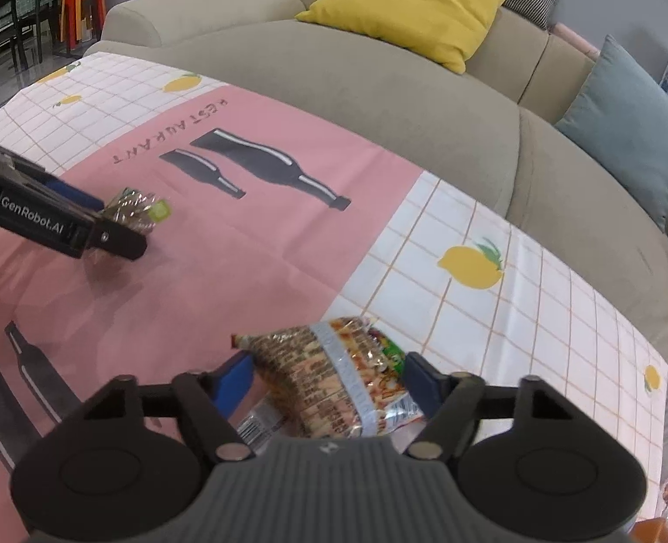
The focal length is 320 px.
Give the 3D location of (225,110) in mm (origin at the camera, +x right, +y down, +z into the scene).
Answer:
(-128, -192, 341)

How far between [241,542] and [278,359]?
4.46 inches

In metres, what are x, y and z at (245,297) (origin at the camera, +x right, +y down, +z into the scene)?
(-0.058, 0.017, 0.209)

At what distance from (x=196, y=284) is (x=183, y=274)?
0.042 feet

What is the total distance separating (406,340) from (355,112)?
31.9 centimetres

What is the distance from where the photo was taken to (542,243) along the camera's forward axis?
351 mm

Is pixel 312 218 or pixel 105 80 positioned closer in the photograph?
pixel 312 218

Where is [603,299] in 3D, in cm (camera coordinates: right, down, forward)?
(34.6, 3.3, 31.2)

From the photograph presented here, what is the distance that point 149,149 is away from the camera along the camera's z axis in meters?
0.273

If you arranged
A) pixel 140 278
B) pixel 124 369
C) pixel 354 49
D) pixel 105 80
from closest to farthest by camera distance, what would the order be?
1. pixel 124 369
2. pixel 140 278
3. pixel 105 80
4. pixel 354 49

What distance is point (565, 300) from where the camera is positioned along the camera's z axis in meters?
0.287

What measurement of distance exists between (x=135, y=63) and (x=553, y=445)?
0.662 meters

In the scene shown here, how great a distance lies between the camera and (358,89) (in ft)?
1.448

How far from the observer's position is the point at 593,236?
1.259 ft

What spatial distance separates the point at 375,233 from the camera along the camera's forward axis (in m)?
0.270

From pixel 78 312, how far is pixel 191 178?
0.150 m

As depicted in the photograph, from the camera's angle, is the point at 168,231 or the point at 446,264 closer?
the point at 168,231

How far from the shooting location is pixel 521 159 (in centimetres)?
47.8

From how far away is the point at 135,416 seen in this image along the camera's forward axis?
60 mm

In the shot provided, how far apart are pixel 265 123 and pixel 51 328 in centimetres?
29.5

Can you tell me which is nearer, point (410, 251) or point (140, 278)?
point (140, 278)

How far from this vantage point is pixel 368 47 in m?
0.571

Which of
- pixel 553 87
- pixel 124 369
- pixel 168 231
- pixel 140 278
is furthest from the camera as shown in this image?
pixel 553 87
